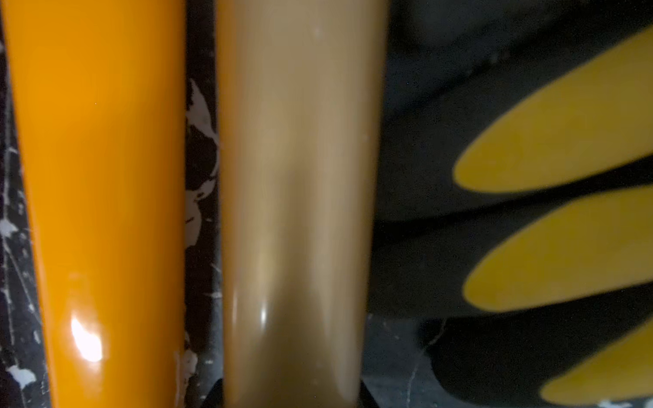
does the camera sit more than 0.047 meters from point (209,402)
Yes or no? Yes.
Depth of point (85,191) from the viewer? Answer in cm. 5.8 centimeters.
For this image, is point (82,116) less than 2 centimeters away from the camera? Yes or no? No.
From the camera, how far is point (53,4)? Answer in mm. 53 millimeters.
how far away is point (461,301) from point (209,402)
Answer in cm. 6.8 centimeters.
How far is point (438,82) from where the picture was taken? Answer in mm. 79 millimeters.
